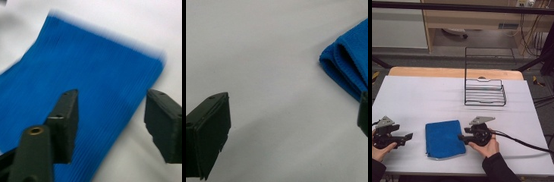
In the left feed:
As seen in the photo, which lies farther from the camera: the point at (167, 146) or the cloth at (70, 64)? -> Measured from the camera, the farther of the point at (167, 146) and the cloth at (70, 64) is the cloth at (70, 64).
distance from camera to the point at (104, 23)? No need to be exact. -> The camera sees the point at (104, 23) at a depth of 22 centimeters.
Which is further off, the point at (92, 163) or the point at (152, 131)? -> When the point at (92, 163) and the point at (152, 131) are compared by camera distance, the farther is the point at (92, 163).
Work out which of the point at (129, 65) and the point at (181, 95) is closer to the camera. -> Of the point at (129, 65) and the point at (181, 95), nearest the camera position is the point at (181, 95).
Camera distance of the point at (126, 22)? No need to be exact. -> The range from the camera to the point at (126, 22) is 21 centimeters.
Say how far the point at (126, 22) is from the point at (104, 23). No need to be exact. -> The vector from the point at (126, 22) to the point at (104, 23) has a length of 3 centimeters.
